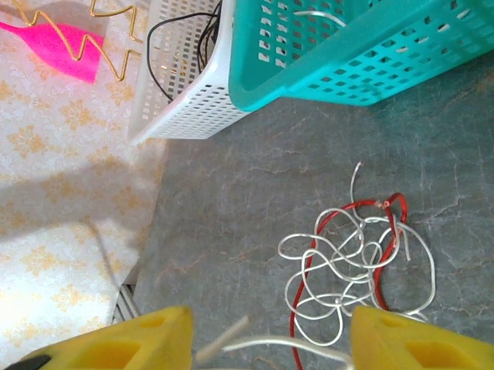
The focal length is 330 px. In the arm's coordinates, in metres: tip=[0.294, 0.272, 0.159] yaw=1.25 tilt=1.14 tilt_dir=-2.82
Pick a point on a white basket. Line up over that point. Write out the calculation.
White basket: pixel (202, 110)
Going straight down, the gripper lands at: (479, 320)
Gap right in the picture: about -0.189 m
Gap up in the picture: about 0.204 m
Picture right, in the arm's axes = (cos(yaw), sin(yaw)) = (cos(1.25), sin(1.25)) = (0.315, 0.949)
Picture up, in the arm's axes = (-sin(yaw), cos(yaw)) = (-0.949, 0.315)
Move = gap right * picture right + gap up * picture up = -0.189 * (0.315, 0.949) + 0.204 * (-0.949, 0.315) = (-0.253, -0.115) m
Goal = tip + move = (0.294, 0.272) + (-0.253, -0.115) = (0.041, 0.157) m
Length of the move = sqrt((-0.253)^2 + (-0.115)^2) = 0.278 m
Already lined up (within 0.02 m)? 0.278 >= 0.02, so no
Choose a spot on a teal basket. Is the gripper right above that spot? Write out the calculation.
Teal basket: pixel (395, 43)
Going straight down, the gripper lands at: (479, 320)
Gap right in the picture: about 0.020 m, after correcting for the viewing angle (in raw pixels, the point is left of the landing spot)
Gap up in the picture: about 0.128 m
Picture right, in the arm's axes = (cos(yaw), sin(yaw)) = (cos(1.25), sin(1.25)) = (0.315, 0.949)
Picture up, in the arm's axes = (-sin(yaw), cos(yaw)) = (-0.949, 0.315)
Move = gap right * picture right + gap up * picture up = 0.020 * (0.315, 0.949) + 0.128 * (-0.949, 0.315) = (-0.115, 0.059) m
Goal = tip + move = (0.294, 0.272) + (-0.115, 0.059) = (0.179, 0.331) m
Length of the move = sqrt((-0.115)^2 + 0.059^2) = 0.129 m
Lined up (within 0.02 m)? 0.129 >= 0.02, so no
